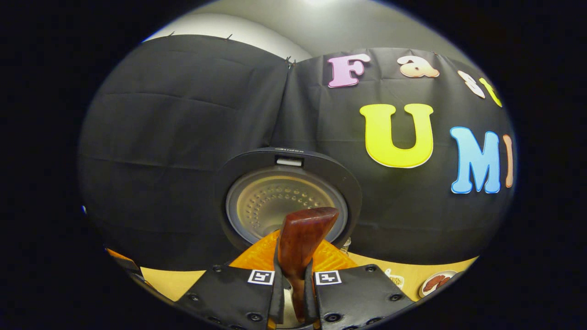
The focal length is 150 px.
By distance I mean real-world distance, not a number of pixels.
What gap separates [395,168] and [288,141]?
0.52 metres

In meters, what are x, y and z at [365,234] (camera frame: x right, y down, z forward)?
(0.284, 0.306, 0.487)

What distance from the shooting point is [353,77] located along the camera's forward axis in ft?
1.92

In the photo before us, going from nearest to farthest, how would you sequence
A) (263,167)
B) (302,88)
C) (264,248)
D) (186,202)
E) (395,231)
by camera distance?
1. (264,248)
2. (263,167)
3. (395,231)
4. (186,202)
5. (302,88)

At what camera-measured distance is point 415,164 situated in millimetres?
396

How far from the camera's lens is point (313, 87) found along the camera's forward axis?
28.06 inches

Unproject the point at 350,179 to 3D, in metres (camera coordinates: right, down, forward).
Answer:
(0.053, 0.012, 0.134)

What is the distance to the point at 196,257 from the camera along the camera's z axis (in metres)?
0.60

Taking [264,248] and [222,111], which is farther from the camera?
[222,111]

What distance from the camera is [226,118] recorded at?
0.73 metres

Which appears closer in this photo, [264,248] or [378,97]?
[264,248]

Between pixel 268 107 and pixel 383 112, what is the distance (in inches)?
23.33

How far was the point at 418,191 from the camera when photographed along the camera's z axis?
1.258ft

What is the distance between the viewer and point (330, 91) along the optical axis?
2.149 feet

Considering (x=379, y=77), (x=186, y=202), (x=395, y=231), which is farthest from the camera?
(x=186, y=202)

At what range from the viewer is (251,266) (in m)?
0.07

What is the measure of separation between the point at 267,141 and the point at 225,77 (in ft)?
1.81

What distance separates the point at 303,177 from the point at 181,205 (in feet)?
2.73

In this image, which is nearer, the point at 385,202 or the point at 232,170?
the point at 232,170

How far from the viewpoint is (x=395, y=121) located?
45.7 centimetres

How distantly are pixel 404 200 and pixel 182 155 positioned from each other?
1.03 metres

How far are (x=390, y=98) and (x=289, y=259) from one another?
0.71 metres

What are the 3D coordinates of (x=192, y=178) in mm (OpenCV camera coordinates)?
(-554, 66, 651)
